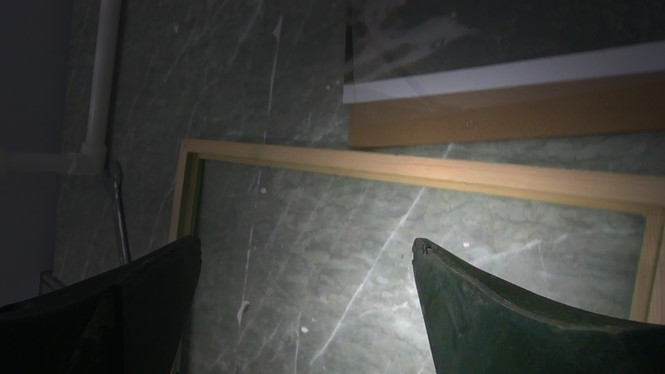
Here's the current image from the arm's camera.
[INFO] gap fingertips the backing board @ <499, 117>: 0.176 metres.
